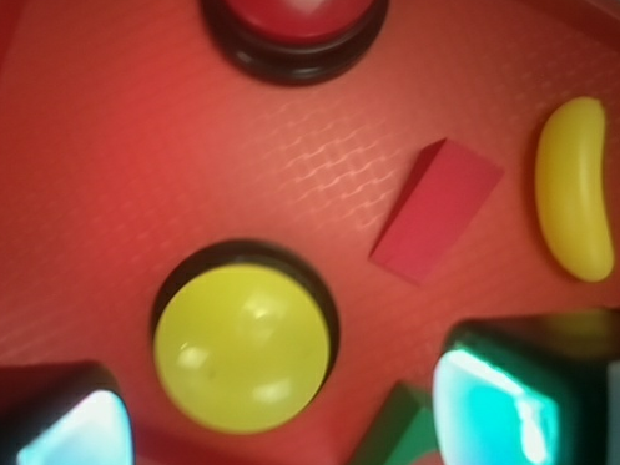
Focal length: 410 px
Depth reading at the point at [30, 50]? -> 17.4 cm.
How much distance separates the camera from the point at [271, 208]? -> 18.8 cm.
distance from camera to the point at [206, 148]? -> 18.4 cm.
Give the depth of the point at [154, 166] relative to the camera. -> 18.2 cm.
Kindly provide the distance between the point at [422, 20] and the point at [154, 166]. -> 14.1 cm.
